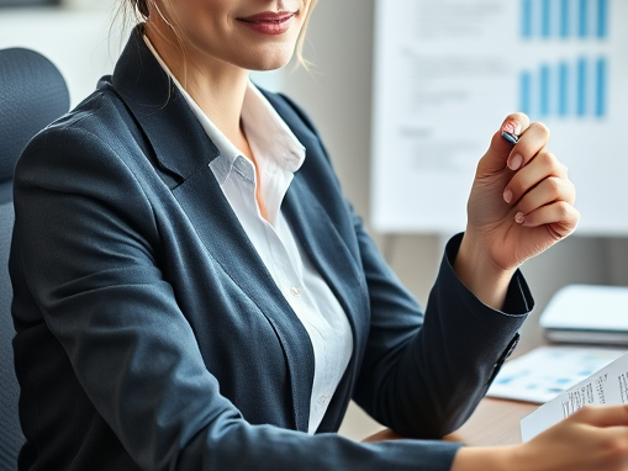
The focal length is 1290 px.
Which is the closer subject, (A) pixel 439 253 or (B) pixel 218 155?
(B) pixel 218 155

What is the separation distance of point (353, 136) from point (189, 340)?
2.13 metres

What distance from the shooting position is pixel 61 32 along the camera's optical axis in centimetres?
407

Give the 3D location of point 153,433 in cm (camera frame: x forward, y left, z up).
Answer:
(107, 13, -16)

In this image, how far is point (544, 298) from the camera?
3.24m

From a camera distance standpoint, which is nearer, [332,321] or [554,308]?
[332,321]

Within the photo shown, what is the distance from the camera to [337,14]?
3171mm

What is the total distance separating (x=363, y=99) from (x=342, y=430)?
819 mm

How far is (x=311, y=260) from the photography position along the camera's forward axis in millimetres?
1440

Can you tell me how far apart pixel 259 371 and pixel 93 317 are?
216 mm

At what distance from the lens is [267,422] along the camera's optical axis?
1.28m

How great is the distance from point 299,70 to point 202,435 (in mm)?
2347

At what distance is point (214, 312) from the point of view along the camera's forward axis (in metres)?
1.24

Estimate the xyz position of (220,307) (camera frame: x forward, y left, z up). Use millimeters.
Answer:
(1242, 89, -69)

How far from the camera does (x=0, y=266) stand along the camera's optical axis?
1.43 metres

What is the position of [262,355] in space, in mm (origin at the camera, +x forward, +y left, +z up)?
(1270, 50, -117)

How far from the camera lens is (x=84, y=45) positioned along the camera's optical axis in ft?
13.5

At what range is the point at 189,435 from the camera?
3.48 feet

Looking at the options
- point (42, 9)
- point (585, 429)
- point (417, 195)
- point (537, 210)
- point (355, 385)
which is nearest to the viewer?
point (585, 429)

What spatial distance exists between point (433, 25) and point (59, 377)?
1764 millimetres

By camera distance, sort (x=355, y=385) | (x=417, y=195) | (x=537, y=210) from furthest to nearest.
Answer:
1. (x=417, y=195)
2. (x=355, y=385)
3. (x=537, y=210)

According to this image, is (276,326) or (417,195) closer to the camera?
(276,326)

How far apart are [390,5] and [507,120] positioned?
1652 millimetres
